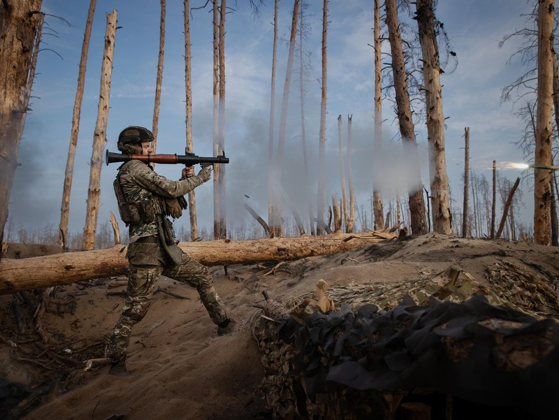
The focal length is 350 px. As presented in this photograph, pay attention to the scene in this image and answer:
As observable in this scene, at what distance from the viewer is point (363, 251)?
6747 millimetres

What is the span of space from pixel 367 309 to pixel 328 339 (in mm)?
240

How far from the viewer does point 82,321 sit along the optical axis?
598 centimetres

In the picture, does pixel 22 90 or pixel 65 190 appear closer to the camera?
pixel 22 90

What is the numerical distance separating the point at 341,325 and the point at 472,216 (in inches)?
2038

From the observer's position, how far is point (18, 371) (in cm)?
436

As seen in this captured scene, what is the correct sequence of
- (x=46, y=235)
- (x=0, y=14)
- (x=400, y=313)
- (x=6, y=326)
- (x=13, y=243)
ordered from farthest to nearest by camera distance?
(x=46, y=235), (x=13, y=243), (x=6, y=326), (x=0, y=14), (x=400, y=313)

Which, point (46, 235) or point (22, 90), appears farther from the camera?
point (46, 235)

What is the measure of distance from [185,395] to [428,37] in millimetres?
7703

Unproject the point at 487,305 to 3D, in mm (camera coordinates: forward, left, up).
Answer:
(1157, -670, -307)

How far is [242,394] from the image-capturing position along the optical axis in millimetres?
2749

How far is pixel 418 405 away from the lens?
4.44 feet

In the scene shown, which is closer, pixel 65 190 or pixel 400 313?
pixel 400 313

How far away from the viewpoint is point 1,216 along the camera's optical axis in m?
4.63

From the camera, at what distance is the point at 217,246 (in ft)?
22.2

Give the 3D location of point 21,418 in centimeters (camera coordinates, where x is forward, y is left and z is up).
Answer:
(317, 234, -189)

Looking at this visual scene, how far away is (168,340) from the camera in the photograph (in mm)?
4801

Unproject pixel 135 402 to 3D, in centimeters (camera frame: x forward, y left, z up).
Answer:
(299, 122, -163)

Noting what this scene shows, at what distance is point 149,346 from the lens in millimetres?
4764

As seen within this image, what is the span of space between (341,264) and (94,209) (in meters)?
7.21

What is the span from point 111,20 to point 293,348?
11.1m

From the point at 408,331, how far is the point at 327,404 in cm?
75

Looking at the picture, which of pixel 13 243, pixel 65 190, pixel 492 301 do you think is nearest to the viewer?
pixel 492 301
